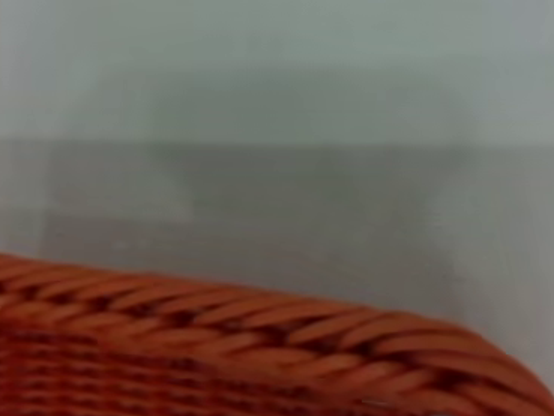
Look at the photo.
Tell me if the orange basket at 186,404 is nearer to the camera than 5 in. (yes/no)

no

Of the spot at pixel 15,392 and the spot at pixel 527,230, which one is farther from the camera?

the spot at pixel 15,392

So how far away from us is the spot at pixel 454,191 in this picture? Roughly is fine.

11 in

Would you say the spot at pixel 433,197 sits under 6.1 in away from the camera? (yes/no)

no

What's the distance to the spot at pixel 113,413 from the camera position? Roughly is fine.

12 in

depth of the spot at pixel 448,128
Roughly is fine.

11 in

